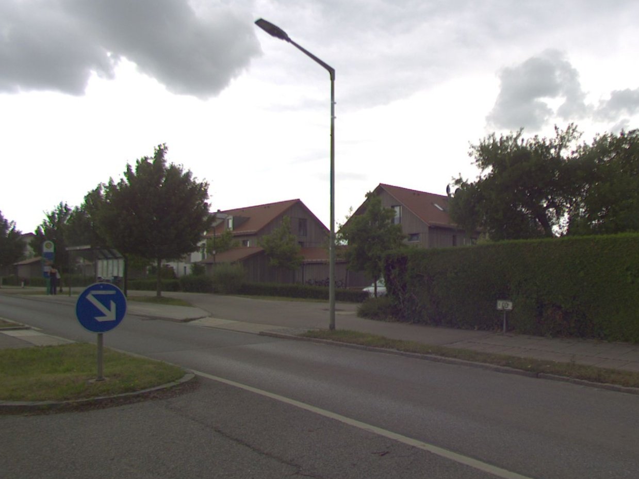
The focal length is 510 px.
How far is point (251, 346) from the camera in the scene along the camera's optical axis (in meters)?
11.2

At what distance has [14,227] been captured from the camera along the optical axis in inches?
2177

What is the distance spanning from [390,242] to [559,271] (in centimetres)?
1367

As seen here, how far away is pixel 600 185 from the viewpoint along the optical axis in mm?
14726

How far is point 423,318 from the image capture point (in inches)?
514

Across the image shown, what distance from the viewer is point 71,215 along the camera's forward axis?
34.1 m

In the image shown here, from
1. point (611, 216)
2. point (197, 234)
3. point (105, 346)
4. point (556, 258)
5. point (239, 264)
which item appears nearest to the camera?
point (556, 258)

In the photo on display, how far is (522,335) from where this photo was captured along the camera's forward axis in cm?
1088

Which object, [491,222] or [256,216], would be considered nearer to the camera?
[491,222]

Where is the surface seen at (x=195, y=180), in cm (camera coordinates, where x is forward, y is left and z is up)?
(2644, 606, 281)

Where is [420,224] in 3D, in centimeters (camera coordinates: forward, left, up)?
(4650, -929, 140)

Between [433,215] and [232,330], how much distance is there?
37255mm

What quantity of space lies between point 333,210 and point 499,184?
6.93 metres

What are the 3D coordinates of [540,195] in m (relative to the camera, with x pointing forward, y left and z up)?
(17.65, -7.88, 1.55)

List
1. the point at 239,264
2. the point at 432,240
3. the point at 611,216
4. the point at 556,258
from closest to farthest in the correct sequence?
1. the point at 556,258
2. the point at 611,216
3. the point at 239,264
4. the point at 432,240

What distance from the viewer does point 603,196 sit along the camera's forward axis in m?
14.3

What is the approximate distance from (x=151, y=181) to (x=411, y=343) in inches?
723

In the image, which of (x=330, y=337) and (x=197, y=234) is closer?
(x=330, y=337)

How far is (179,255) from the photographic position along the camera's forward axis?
25283 millimetres

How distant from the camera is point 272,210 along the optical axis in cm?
6514

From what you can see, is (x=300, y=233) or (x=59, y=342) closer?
(x=59, y=342)

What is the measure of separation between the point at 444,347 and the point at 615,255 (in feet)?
12.1

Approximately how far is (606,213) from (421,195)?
39.4 m
